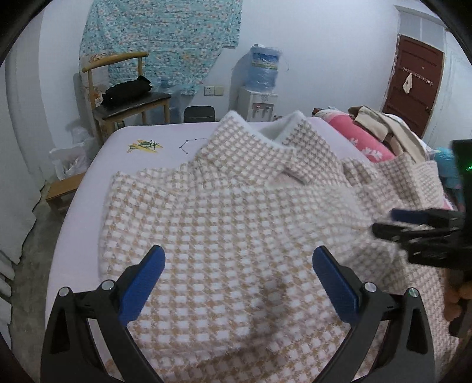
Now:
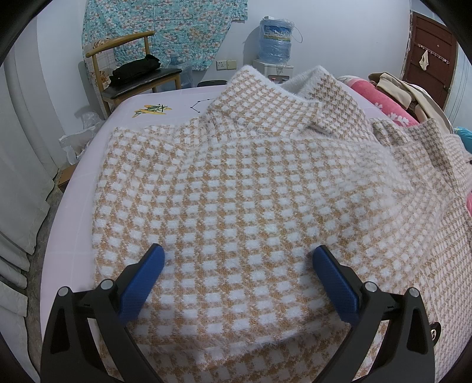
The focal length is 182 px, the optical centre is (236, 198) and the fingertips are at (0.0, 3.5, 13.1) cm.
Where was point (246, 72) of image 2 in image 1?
[231, 119]
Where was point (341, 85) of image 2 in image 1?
[317, 128]
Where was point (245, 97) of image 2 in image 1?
[228, 145]
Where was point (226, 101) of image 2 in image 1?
[211, 150]
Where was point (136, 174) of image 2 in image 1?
[136, 216]
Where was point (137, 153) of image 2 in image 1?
[137, 198]
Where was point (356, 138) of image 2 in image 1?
[325, 180]
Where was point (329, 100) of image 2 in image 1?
[304, 145]
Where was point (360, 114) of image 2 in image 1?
[331, 157]
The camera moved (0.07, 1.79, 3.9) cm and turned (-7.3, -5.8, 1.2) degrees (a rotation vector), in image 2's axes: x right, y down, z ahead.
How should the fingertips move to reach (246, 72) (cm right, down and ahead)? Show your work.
Same point in image 1: (231, 119)
Lens distortion: too large to triangulate
Depth ≈ 20.5 cm
Right of the camera ≈ 1.4 cm
Down from the camera ≈ -17.3 cm
Offset = (right, down, depth) − fingertips = (1.4, -17.3, 20.5) − (0.0, 3.5, 13.1) = (1.4, -20.8, 7.4) cm
Would the fingertips close on that exact spot? no
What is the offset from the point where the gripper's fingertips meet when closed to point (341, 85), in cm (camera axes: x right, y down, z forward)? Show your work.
Same point in image 1: (317, 128)
Lens distortion: too large to triangulate
Depth ≈ 19.6 cm
Right of the camera ≈ 15.5 cm
Down from the camera ≈ -16.7 cm
Offset = (right, down, depth) − fingertips = (15.5, -16.7, 19.6) − (0.0, 3.5, 13.1) = (15.5, -20.2, 6.5) cm
Would the fingertips close on that exact spot? no
